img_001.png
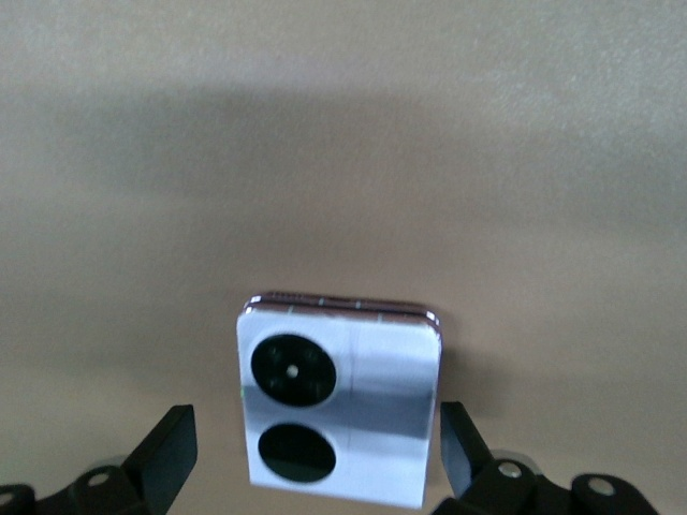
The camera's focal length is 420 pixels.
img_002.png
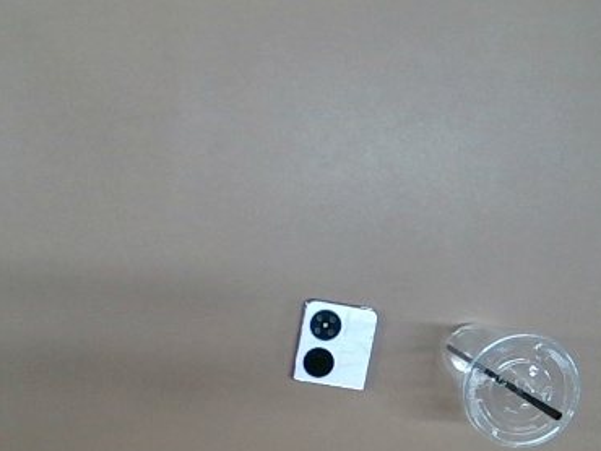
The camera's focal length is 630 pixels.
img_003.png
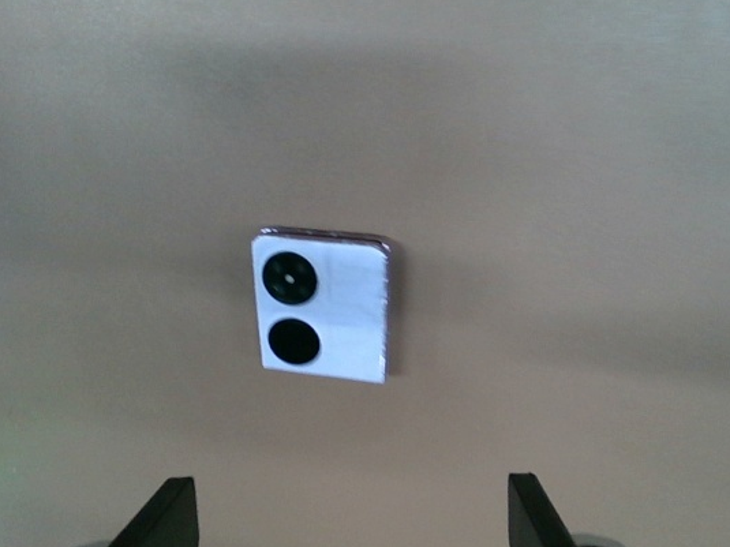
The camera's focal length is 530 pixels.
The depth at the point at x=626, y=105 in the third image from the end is 5 inches.
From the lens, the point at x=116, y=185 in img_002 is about 25 inches away.
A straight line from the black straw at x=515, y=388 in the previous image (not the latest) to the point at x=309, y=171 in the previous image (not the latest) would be 11 inches long.
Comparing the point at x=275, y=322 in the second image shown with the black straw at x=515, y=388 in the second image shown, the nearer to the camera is the black straw at x=515, y=388 in the second image shown.
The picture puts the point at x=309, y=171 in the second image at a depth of 25 inches.
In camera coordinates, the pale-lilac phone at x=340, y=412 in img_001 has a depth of 6 inches.
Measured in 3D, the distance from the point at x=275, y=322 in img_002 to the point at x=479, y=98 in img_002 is 12 inches.
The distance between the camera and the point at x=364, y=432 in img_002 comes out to 26 inches.
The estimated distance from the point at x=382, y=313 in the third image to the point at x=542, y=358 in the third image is 4 inches.
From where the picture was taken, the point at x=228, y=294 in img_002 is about 25 inches away.
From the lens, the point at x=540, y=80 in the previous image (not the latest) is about 25 inches away.
